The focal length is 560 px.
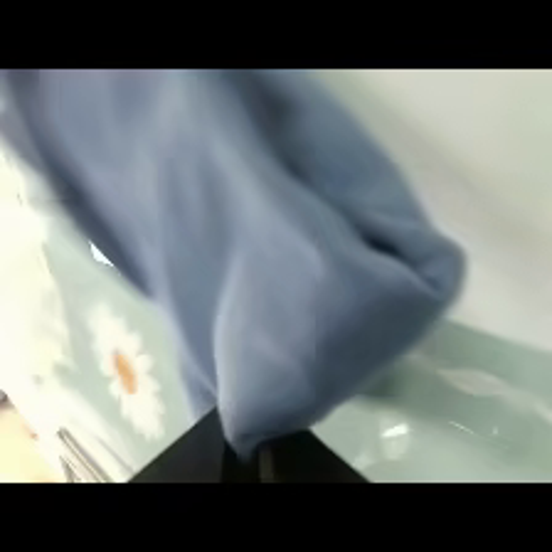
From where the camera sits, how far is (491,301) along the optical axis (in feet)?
0.550

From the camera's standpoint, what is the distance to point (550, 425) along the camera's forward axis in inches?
6.63

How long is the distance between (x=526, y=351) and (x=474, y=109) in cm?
7.0

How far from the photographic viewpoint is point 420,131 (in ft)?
0.535

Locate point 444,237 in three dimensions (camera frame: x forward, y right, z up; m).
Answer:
(0.164, 0.060, 0.020)

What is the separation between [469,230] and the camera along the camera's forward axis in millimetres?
165

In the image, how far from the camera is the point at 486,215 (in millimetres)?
158

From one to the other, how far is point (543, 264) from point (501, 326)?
0.024m

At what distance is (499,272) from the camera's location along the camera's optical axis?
0.163 metres

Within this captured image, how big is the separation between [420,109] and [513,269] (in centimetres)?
5.2

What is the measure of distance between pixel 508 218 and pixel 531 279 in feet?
0.060

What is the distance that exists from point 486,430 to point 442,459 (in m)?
0.025

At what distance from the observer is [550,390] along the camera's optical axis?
0.538 ft

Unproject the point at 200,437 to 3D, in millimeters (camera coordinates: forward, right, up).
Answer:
(156, -11, -36)

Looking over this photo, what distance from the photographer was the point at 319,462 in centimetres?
14.1

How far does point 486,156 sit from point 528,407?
77 mm

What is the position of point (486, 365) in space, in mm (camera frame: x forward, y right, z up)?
(170, 74, -18)

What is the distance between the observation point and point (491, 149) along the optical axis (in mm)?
148
